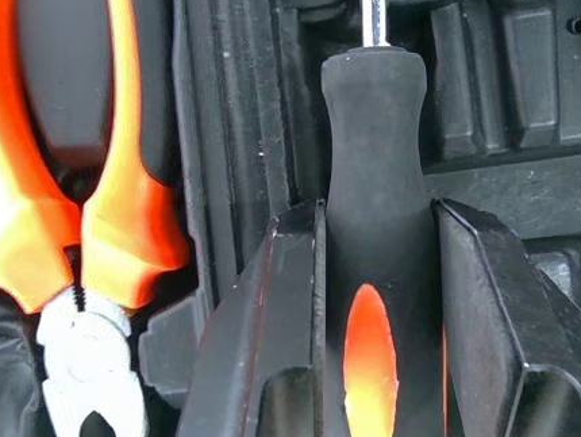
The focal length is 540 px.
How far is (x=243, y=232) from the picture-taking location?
0.331 ft

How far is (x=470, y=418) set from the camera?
0.081 m

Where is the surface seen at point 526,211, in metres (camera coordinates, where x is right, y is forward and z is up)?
(0.046, 0.102, 0.001)

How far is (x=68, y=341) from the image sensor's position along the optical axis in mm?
113

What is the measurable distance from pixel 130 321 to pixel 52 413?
0.025 meters

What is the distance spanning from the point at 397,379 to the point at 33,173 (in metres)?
0.082

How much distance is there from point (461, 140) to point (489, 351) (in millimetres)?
44

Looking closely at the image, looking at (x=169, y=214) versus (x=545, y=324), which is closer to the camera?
(x=545, y=324)

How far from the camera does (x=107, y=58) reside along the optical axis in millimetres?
112

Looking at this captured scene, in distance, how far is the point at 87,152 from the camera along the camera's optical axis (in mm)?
115

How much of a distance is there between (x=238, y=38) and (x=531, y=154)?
0.062m

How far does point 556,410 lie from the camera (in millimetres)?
60

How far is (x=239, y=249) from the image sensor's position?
10.1cm

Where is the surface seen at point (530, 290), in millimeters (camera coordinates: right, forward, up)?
(36, 78, -11)

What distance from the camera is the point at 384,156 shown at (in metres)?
0.105

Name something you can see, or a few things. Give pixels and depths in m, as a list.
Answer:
- screwdriver (370,310): 0.097 m

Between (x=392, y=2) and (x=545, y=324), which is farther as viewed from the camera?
(x=392, y=2)
